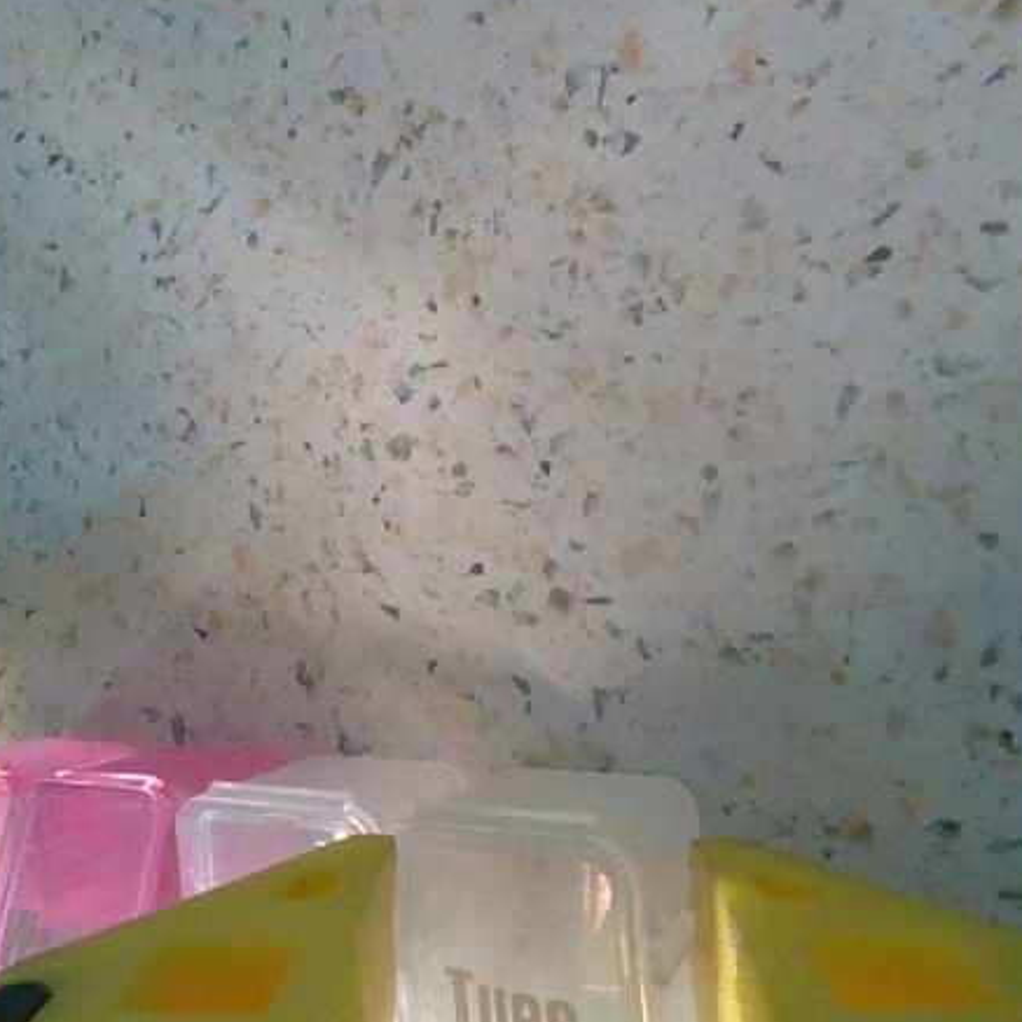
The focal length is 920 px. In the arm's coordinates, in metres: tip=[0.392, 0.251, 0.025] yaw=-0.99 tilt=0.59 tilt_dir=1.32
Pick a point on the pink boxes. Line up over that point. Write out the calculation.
Pink boxes: pixel (40, 864)
Spot straight below the gripper: (547, 884)
Gap right in the picture ≈ -0.067 m
Gap up in the picture ≈ -0.006 m (as if seen from straight overhead; perspective puts the point's pixel above the landing spot)
Picture right, in the arm's axes = (cos(yaw), sin(yaw)) = (cos(-0.99), sin(-0.99)) = (0.549, -0.836)
Picture up, in the arm's axes = (-sin(yaw), cos(yaw)) = (0.836, 0.549)
Move = gap right × picture right + gap up × picture up = -0.067 × (0.549, -0.836) + (-0.006) × (0.836, 0.549) = (-0.042, 0.053) m
Goal = tip + move = (0.392, 0.251) + (-0.042, 0.053) = (0.350, 0.304) m
Distance to move = √((-0.042)² + 0.053²) = 0.068 m
Lined up before the move (within 0.02 m)? 0.068 ≥ 0.02, so no
